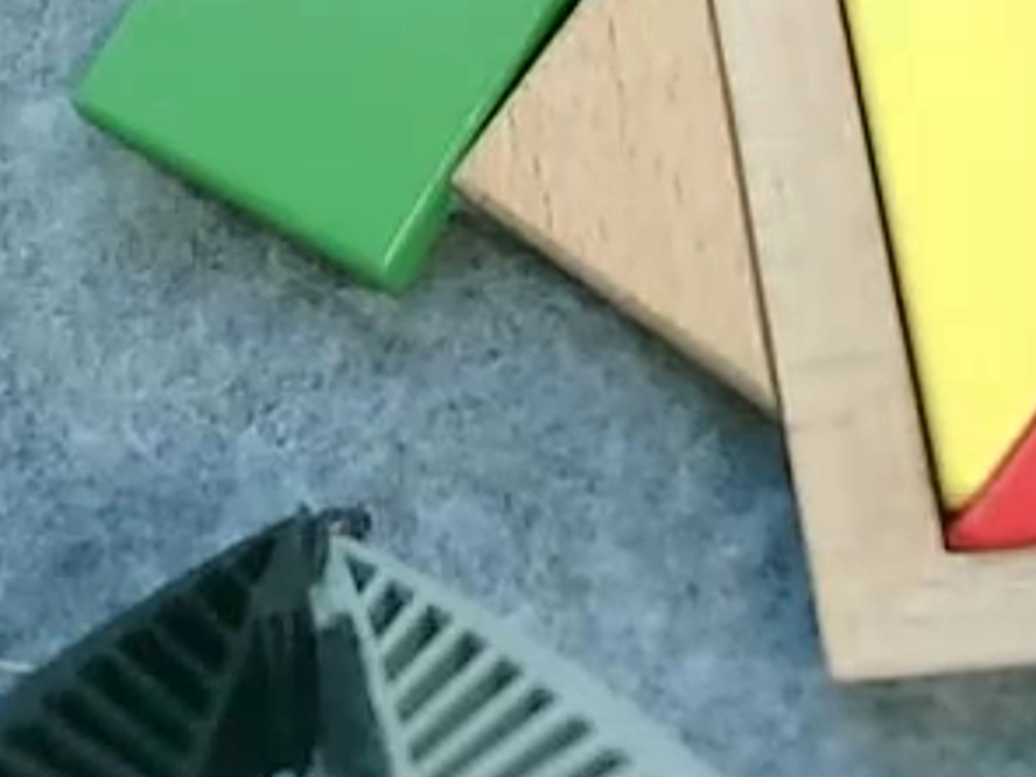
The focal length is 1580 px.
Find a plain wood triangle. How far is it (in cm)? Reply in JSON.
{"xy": [635, 173], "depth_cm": 13.7}
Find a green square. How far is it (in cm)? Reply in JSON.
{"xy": [330, 40], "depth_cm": 14.5}
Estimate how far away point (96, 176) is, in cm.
16.1
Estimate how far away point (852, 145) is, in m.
0.13
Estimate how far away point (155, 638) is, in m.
0.11
